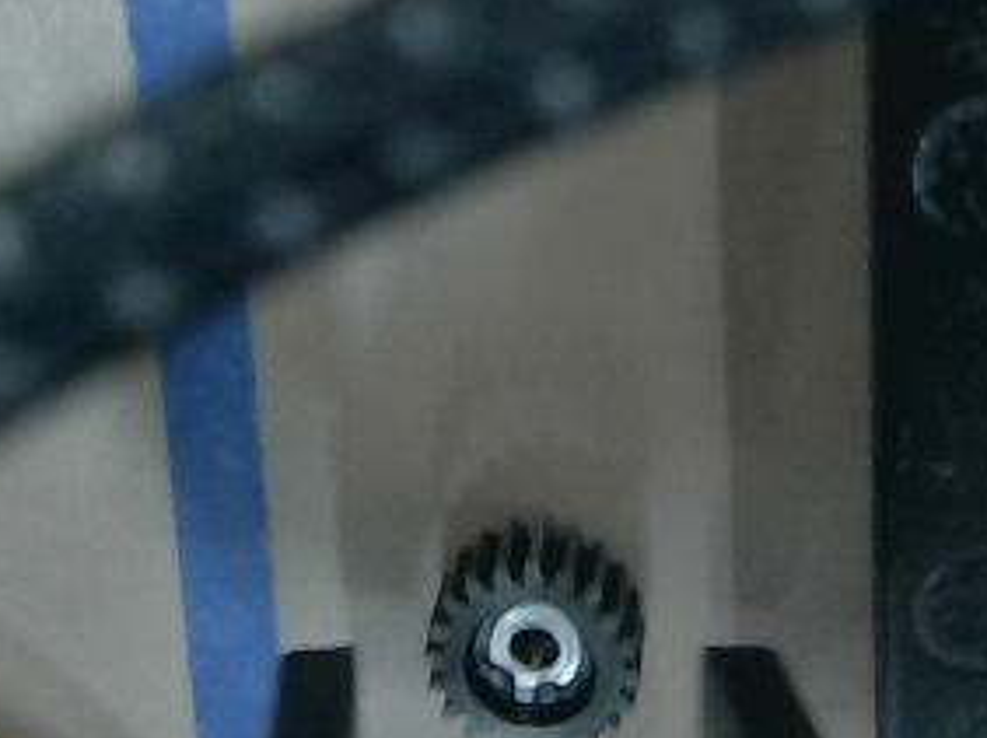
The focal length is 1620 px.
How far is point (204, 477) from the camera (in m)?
0.171
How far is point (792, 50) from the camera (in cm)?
15.3
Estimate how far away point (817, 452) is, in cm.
16.6
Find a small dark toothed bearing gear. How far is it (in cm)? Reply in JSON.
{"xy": [537, 620], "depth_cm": 16.5}
